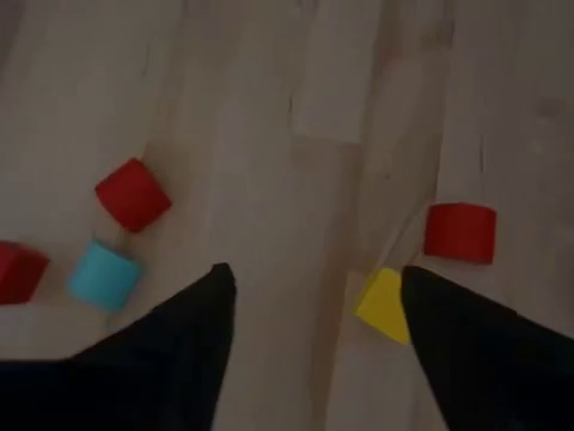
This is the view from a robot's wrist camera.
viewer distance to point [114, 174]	0.233m
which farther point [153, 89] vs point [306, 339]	point [153, 89]
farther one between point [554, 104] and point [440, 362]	point [554, 104]
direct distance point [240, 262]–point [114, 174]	0.093m
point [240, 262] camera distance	0.235m
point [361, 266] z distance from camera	0.232m
